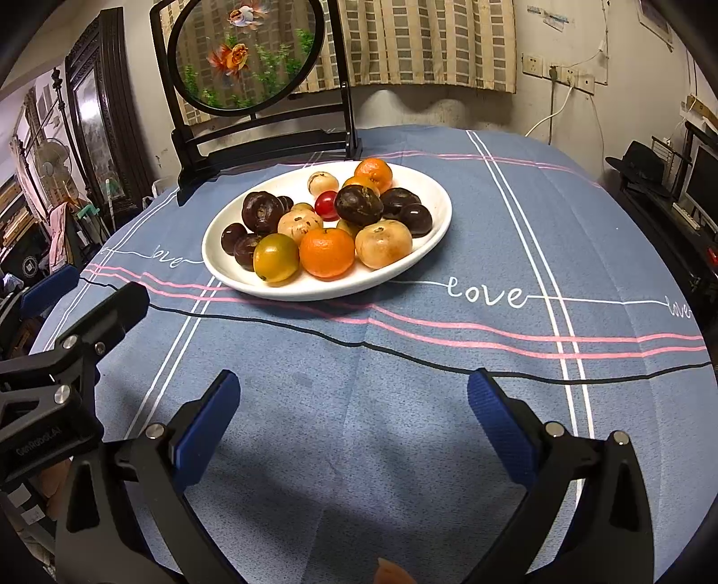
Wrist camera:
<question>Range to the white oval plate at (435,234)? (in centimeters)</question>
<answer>roughly 20.4 cm</answer>
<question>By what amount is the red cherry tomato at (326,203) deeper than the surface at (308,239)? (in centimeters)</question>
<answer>roughly 6.6 cm</answer>
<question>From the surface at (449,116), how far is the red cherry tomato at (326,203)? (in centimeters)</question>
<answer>roughly 89.4 cm</answer>
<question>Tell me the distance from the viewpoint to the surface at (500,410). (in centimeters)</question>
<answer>roughly 7.8 cm</answer>
